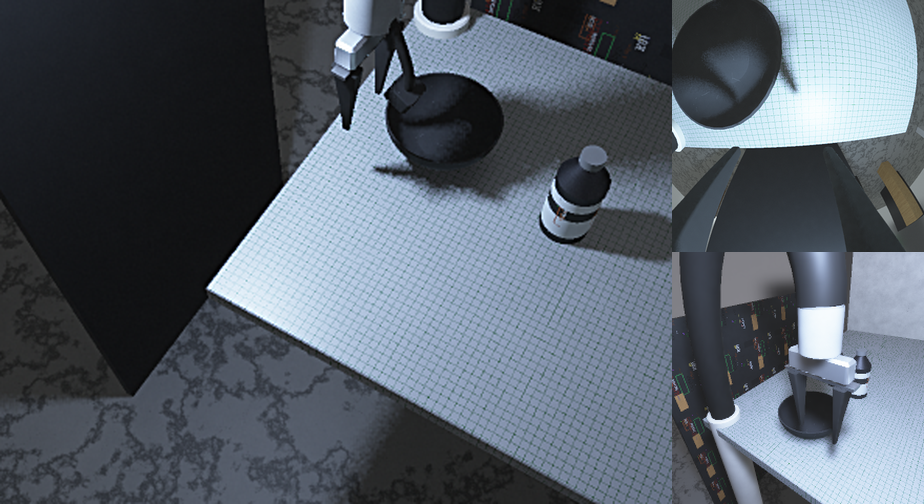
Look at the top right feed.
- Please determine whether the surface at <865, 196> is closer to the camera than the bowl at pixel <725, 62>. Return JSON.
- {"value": true}
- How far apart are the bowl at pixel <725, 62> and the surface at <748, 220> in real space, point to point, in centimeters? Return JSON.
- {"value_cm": 52}
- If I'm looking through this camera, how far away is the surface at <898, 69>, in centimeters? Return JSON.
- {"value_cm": 14}
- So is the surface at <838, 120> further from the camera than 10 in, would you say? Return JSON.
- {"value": false}
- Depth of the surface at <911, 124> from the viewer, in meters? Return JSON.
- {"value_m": 1.24}
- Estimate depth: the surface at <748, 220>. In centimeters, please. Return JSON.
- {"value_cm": 33}
